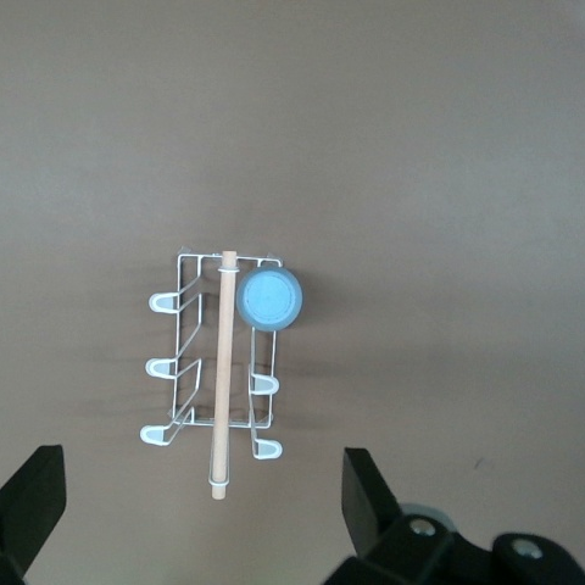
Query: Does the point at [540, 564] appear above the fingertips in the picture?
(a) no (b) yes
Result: (a) no
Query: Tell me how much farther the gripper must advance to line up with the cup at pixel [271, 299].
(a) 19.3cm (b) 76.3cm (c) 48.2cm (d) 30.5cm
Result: (d) 30.5cm
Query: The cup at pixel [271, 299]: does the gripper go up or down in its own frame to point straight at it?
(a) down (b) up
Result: (b) up
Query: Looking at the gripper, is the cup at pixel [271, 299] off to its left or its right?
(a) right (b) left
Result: (a) right
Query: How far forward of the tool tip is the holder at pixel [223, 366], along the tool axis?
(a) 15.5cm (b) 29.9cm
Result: (b) 29.9cm
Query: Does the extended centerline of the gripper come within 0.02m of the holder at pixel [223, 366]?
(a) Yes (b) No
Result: (b) No
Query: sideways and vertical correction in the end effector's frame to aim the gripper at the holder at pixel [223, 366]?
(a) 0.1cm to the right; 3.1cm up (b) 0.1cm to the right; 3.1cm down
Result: (b) 0.1cm to the right; 3.1cm down
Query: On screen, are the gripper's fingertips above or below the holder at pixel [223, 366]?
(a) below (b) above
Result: (a) below
